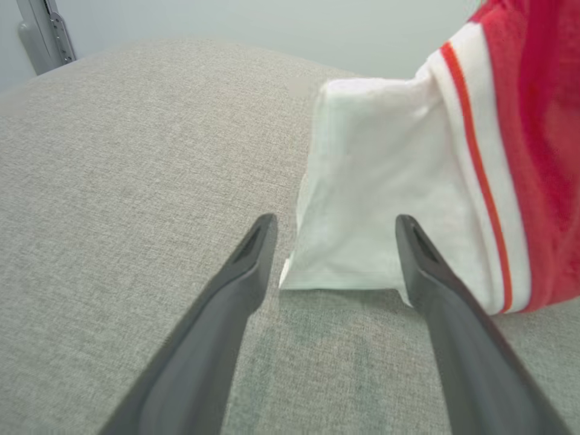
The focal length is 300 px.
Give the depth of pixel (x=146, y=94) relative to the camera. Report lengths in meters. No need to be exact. Roughly 0.28 meters.
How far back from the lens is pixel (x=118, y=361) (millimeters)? Roughly 141 millimeters.
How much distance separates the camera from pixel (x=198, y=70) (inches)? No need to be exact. Roughly 13 inches.
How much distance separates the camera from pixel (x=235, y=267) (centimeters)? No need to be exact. Roughly 8 centimeters.
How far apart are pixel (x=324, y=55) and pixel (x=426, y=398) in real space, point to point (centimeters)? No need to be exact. Roughly 70 centimeters.
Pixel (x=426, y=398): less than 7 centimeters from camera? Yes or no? No.
